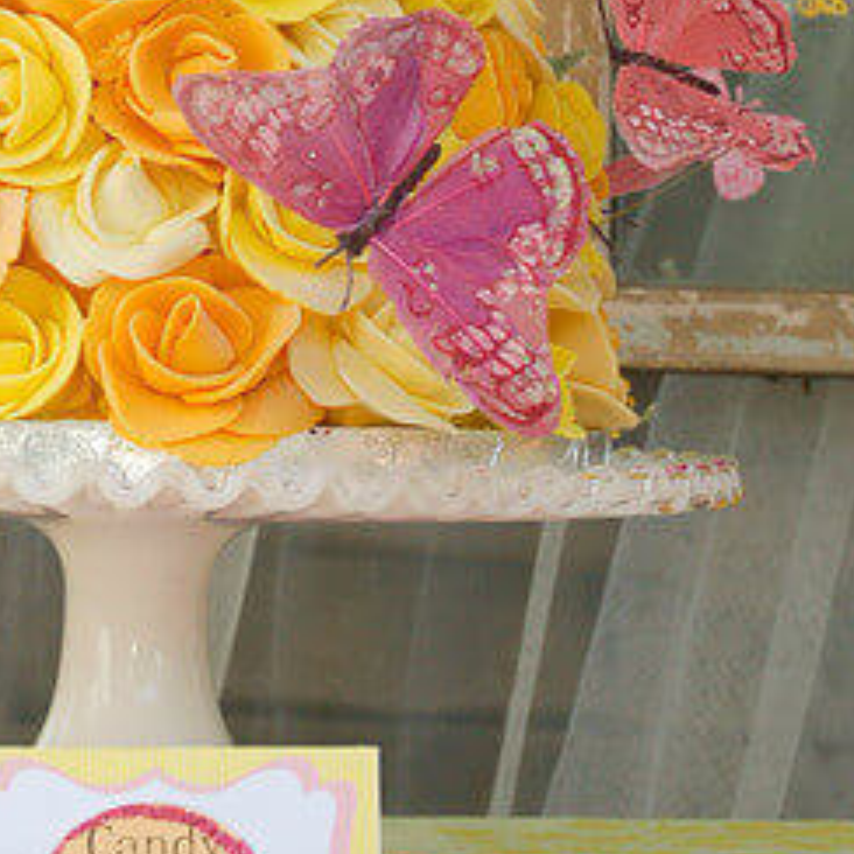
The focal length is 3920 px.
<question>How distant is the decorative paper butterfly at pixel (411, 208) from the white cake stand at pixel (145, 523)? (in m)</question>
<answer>0.149 meters</answer>
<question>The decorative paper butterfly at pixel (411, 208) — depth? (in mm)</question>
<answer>933 millimeters</answer>
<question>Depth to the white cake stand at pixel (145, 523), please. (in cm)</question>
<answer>103.5 centimeters</answer>
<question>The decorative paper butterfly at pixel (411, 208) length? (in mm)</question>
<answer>100 millimeters</answer>
